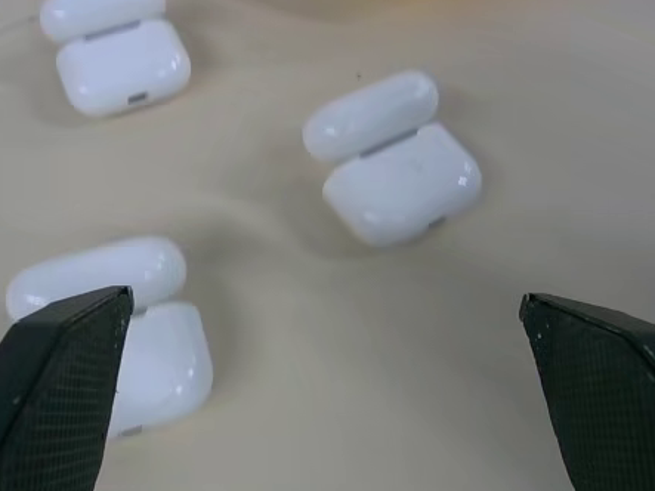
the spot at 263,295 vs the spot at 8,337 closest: spot at 8,337
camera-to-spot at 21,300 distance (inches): 6.6
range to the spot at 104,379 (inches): 3.3
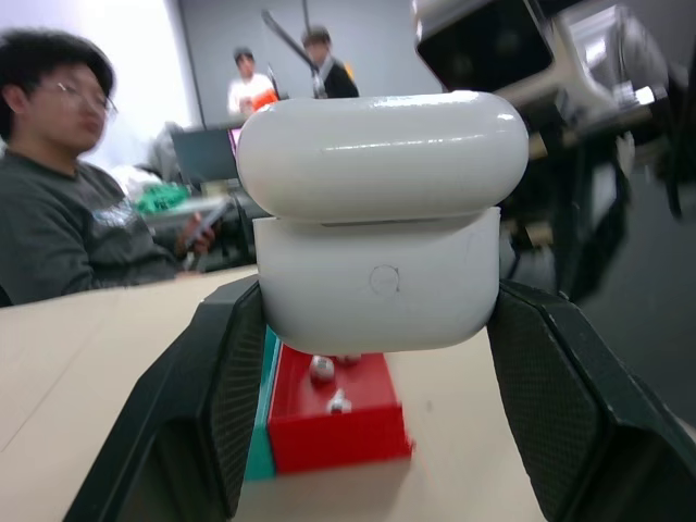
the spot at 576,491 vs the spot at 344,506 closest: spot at 576,491
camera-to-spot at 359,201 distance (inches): 3.1
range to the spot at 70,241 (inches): 30.9
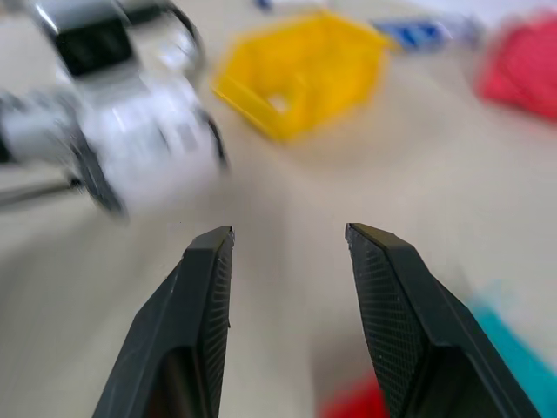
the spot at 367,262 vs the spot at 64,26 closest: spot at 367,262
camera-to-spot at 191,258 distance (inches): 2.9
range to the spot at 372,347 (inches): 3.1
